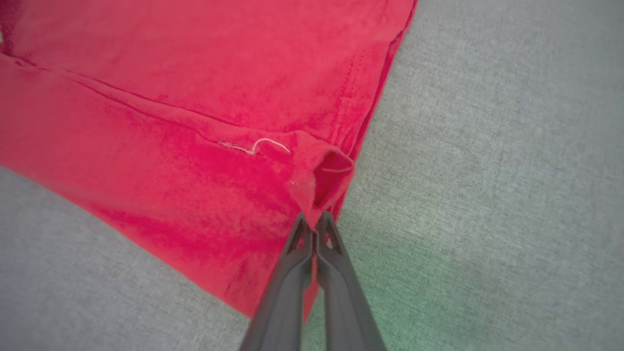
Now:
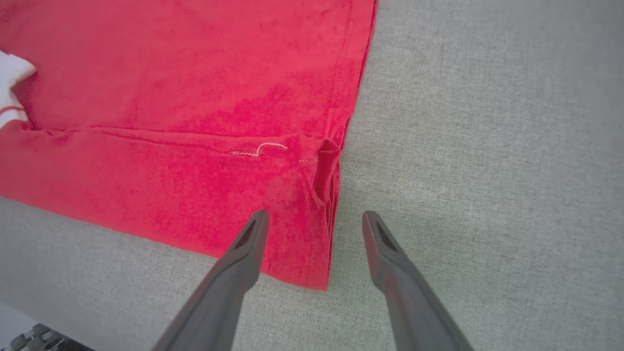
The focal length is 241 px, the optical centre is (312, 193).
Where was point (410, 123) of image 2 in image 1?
[445, 249]
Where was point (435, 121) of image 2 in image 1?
[477, 253]
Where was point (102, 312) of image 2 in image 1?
out of view
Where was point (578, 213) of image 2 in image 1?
out of view
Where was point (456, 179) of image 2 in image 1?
[488, 337]
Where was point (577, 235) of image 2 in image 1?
out of view
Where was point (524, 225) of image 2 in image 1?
out of view
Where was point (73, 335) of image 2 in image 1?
out of view
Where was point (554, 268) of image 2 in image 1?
out of view
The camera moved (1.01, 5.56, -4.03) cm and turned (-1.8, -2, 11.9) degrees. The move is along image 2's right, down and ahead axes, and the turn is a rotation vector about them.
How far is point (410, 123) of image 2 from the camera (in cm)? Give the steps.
Same point in image 1: (445, 249)
Lens distortion: small
With the camera's turn undone = (445, 249) rotated by (1.8, 2, -11.9) degrees = (464, 212)
Shift in y = 212 - 123 = 89 px
Pixels from centre = 212 - 193 = 19 px
Depth = (focal length * move down - pixels from centre * move ahead) / shift = (241 * 5.56 - 19 * (-4.03)) / 89 = (1339.96 - (-76.57)) / 89 = 1416.53 / 89 = 15.9 cm
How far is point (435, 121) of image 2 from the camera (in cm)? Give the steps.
Same point in image 1: (477, 253)
Lens distortion: small
With the camera's turn undone = (477, 253) rotated by (1.8, 2, -11.9) degrees = (497, 210)
Shift in y = 210 - 121 = 89 px
Pixels from centre = 210 - 193 = 17 px
Depth = (focal length * move down - pixels from centre * move ahead) / shift = (241 * 5.56 - 17 * (-4.03)) / 89 = (1339.96 - (-68.51)) / 89 = 1408.47 / 89 = 15.8 cm
